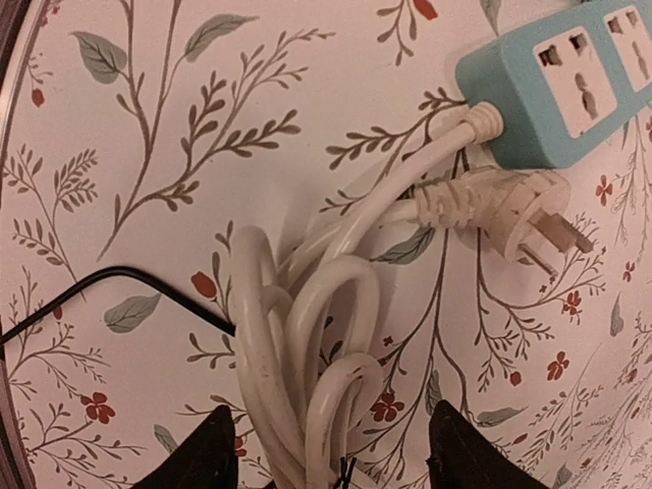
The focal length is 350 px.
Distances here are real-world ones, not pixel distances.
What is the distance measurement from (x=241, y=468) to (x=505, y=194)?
159 mm

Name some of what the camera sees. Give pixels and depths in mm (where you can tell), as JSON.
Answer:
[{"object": "floral table", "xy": [163, 112], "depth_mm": 106}, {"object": "coiled white cord", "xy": [306, 346]}, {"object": "white plug", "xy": [509, 211], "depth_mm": 98}, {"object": "teal power strip", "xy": [555, 76], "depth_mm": 88}]

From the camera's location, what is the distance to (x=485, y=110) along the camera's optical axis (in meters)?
0.10

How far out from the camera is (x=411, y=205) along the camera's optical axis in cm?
11.9

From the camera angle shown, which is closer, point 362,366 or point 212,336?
point 362,366

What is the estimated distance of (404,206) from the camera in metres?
0.12

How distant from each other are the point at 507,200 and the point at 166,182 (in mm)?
113

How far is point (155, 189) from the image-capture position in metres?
0.11

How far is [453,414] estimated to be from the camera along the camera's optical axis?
80mm

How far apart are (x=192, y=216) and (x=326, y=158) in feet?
0.17

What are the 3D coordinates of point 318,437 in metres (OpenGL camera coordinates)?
(-0.003, -0.055, -0.087)

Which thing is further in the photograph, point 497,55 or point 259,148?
point 259,148

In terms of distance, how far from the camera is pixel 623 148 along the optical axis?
13.0 cm

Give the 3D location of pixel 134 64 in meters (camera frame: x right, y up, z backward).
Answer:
(-0.069, 0.064, -0.101)

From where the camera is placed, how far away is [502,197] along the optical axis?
0.10 m

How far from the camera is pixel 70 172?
0.10 metres

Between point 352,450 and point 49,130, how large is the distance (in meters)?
0.19
